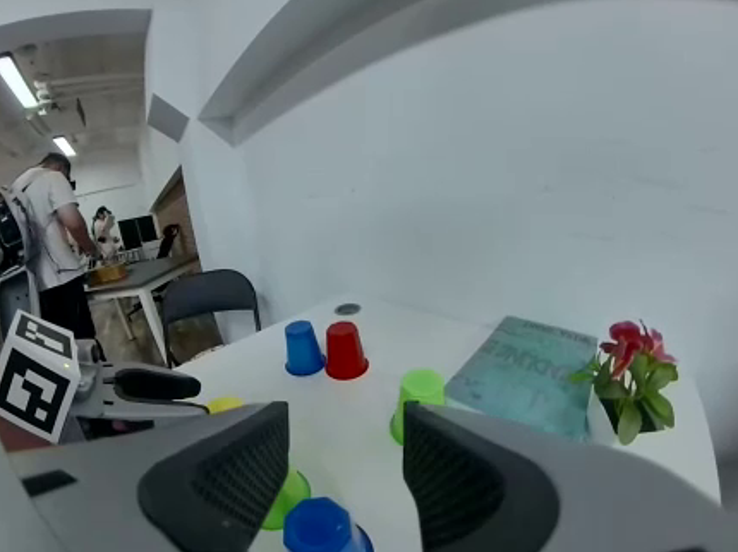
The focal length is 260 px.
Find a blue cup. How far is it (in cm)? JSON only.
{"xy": [306, 359], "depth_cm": 41.6}
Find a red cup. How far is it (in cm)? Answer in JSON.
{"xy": [347, 362], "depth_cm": 39.6}
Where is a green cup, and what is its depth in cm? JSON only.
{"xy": [419, 386], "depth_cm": 26.1}
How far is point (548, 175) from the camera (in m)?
0.331
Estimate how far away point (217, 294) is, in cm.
109.0
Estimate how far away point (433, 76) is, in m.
0.404
